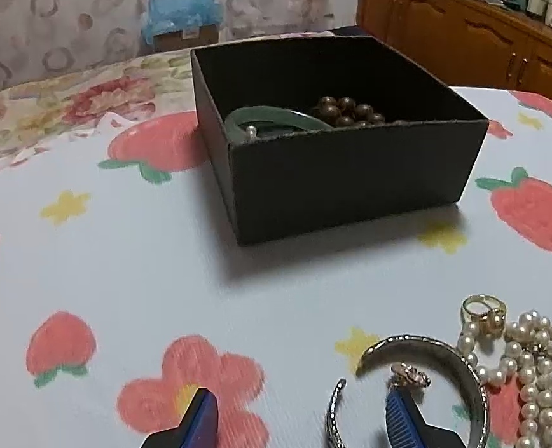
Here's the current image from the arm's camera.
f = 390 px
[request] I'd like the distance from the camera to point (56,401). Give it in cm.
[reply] 12.6 cm
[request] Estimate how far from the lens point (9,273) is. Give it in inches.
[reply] 6.9 in
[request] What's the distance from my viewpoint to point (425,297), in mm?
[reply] 163 mm
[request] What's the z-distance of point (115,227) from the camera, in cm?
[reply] 19.6 cm
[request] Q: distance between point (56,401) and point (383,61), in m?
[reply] 0.271 m
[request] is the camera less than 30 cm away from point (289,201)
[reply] Yes
